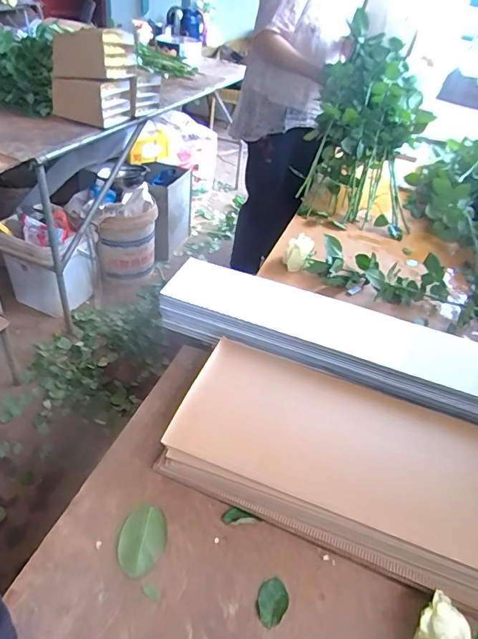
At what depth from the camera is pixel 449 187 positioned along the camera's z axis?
3.726ft

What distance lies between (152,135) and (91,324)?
97.9 centimetres

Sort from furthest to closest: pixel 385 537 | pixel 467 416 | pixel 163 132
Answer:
pixel 163 132 → pixel 467 416 → pixel 385 537

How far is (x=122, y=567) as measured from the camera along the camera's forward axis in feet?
1.561

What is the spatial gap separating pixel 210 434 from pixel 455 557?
0.974ft

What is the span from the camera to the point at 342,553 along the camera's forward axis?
1.677 ft

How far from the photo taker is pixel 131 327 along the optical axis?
1.762 metres

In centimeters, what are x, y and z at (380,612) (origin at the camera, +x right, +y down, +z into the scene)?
(15.1, 31.3, 48.1)

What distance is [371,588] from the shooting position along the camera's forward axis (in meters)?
0.495

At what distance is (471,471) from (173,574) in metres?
0.376

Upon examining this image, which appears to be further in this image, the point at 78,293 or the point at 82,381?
the point at 78,293

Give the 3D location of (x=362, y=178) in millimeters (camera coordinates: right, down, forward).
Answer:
(329, -375, 1186)

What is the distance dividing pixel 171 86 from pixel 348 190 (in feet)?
3.643

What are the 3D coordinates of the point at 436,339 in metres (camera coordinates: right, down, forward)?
(0.311, 0.031, 0.705)

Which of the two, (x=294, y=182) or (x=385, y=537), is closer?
(x=385, y=537)

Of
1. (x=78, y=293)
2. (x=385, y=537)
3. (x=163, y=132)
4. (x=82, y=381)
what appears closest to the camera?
(x=385, y=537)

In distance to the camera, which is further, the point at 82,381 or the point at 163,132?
the point at 163,132

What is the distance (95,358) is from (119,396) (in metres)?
0.200

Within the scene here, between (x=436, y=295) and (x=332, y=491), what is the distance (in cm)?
55.5

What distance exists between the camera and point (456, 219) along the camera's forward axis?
1125mm

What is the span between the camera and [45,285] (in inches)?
65.96

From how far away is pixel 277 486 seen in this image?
0.517m

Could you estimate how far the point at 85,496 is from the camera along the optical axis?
20.84 inches
